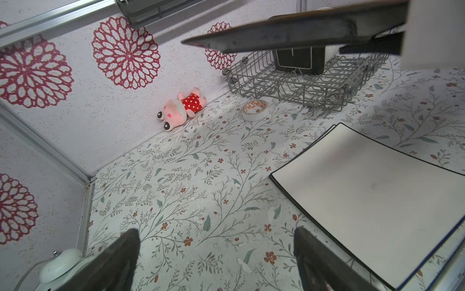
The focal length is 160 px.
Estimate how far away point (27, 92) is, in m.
0.486
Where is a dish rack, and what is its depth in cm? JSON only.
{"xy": [281, 87], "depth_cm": 59.9}
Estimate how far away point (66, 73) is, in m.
0.510
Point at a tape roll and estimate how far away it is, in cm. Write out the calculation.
Position in the image: (254, 110)
Edges: (242, 110), (268, 110)
Apparent size = 268 - 242 = 26 px
Actual size ≈ 9.3 cm
Distance from the camera = focal length · actual size / apparent size = 160 · 9.3 / 26 = 57.2 cm
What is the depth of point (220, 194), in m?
0.395
